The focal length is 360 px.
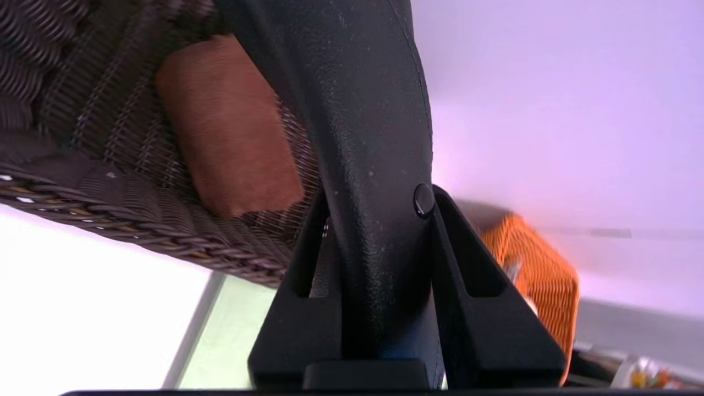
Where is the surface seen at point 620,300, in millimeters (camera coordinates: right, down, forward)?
(534, 197, 696)

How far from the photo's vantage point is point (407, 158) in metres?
0.10

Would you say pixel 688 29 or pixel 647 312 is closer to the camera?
pixel 688 29

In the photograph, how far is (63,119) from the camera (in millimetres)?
240

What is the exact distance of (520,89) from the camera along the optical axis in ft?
0.93

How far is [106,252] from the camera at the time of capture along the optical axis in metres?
0.26

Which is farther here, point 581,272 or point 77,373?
point 581,272

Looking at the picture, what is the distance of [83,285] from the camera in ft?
0.82

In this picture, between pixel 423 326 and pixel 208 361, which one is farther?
pixel 208 361

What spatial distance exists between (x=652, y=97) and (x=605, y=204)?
183 mm

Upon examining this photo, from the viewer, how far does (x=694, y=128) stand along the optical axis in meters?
0.27

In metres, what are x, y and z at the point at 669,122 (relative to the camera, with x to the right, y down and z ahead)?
(0.243, -0.059, 0.267)

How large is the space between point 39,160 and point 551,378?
0.818 feet

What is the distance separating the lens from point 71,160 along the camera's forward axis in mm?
220

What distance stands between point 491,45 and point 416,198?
20.8 centimetres

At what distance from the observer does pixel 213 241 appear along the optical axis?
216mm

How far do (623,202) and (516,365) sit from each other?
0.41 meters

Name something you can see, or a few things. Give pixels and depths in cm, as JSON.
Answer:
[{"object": "black folded cloth roll", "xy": [362, 110], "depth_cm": 8.5}]
